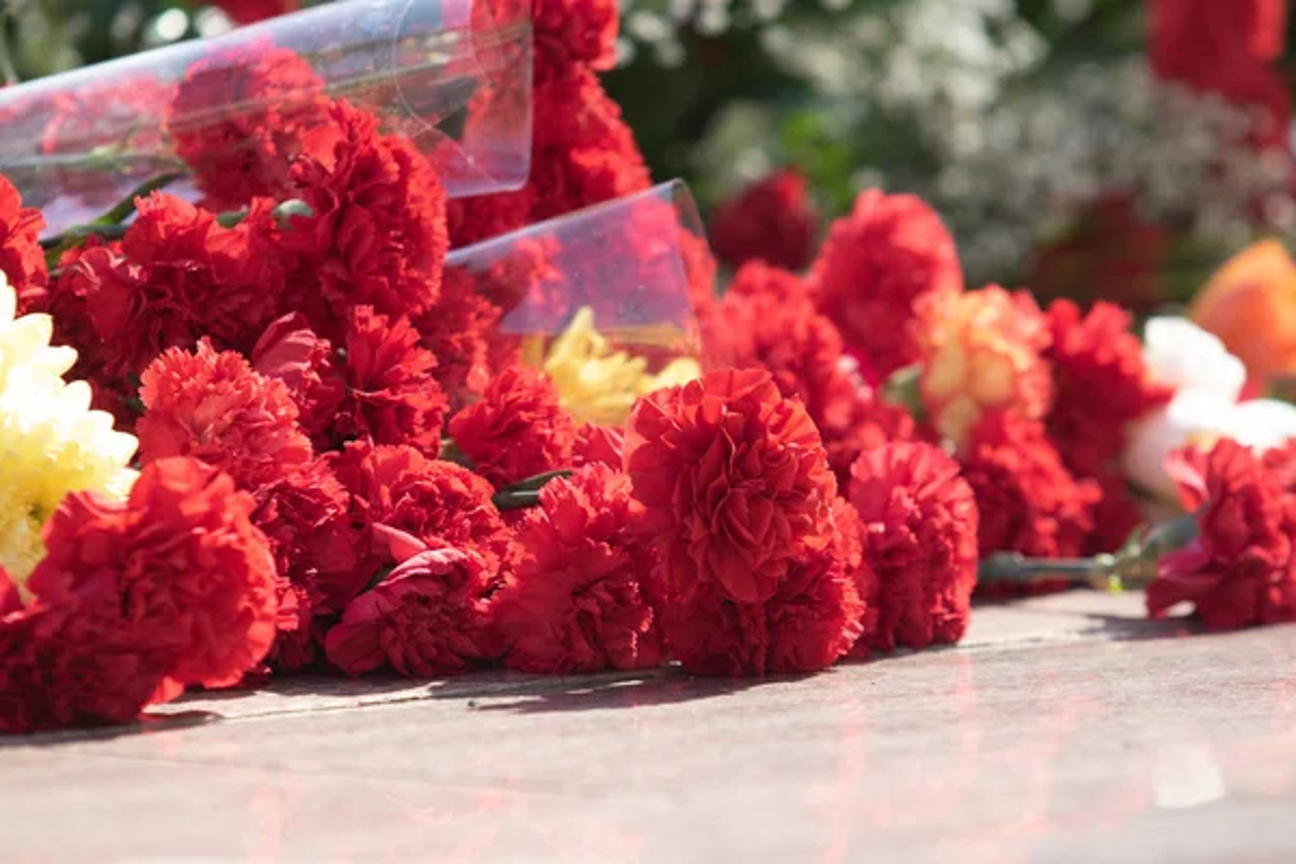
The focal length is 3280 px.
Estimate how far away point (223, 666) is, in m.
0.95
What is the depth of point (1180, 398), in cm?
141.0
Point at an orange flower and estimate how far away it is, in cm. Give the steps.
Location: (981, 357)
Opposite edges: (953, 441), (1003, 290)
Apparent size = √((1003 - 953)² + (441 - 290)²) = 159 px
True size ≈ 6.5 cm
Depth = focal length × true size / apparent size = 3280 × 6.5 / 159 = 134.1 cm
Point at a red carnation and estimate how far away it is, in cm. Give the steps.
Location: (171, 569)
Opposite edges: (68, 497), (273, 640)
Apparent size = √((273 - 68)² + (640 - 497)²) = 250 px
True size ≈ 7.1 cm
Depth = focal length × true size / apparent size = 3280 × 7.1 / 250 = 93.2 cm
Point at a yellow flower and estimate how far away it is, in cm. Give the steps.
Location: (601, 372)
Opposite edges: (523, 355), (698, 376)
Apparent size = √((698 - 523)² + (376 - 355)²) = 176 px
True size ≈ 6.4 cm
Depth = focal length × true size / apparent size = 3280 × 6.4 / 176 = 119.3 cm
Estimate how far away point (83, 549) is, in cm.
92.9
